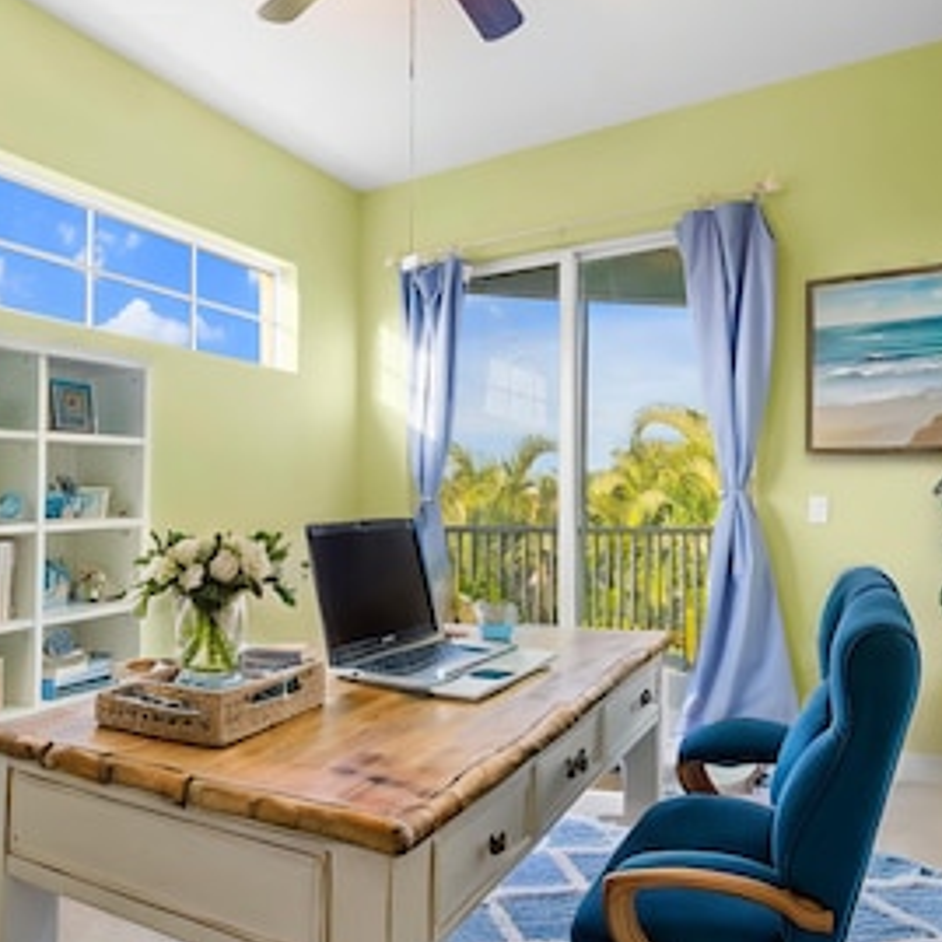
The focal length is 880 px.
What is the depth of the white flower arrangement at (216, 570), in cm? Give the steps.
Edge pixels: (134, 570), (293, 568)
Physical span ≈ 26.6 cm
Span in the image = √((293 - 134)² + (570 - 568)²) = 159 px
Depth = focal length · physical span / span in the image = 880 · 26.6 / 159 = 147.2 cm
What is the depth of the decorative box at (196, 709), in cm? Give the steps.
Edge pixels: (94, 709), (323, 701)
Physical span ≈ 37.2 cm
Span in the image = √((323 - 94)² + (709 - 701)²) = 229 px
Depth = focal length · physical span / span in the image = 880 · 37.2 / 229 = 143.0 cm
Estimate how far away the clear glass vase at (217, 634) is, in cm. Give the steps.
Edge pixels: (232, 599), (232, 678)
Physical span ≈ 13.5 cm
Span in the image = 678 - 599 = 79 px
Depth = focal length · physical span / span in the image = 880 · 13.5 / 79 = 150.4 cm
